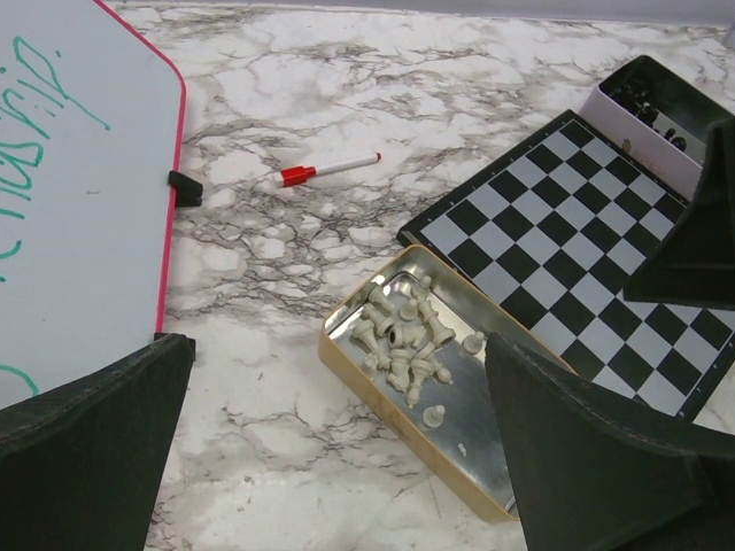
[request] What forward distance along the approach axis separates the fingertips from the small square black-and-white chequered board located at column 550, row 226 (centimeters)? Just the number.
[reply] 26.3
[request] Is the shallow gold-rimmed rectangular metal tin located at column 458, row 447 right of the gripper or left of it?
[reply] right
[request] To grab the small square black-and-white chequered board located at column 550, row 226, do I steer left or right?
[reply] right
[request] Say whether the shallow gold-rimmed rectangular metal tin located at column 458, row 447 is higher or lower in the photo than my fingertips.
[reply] lower
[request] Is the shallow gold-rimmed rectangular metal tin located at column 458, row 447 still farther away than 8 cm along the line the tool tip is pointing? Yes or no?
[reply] no
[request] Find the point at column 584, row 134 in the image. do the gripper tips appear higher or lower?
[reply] lower
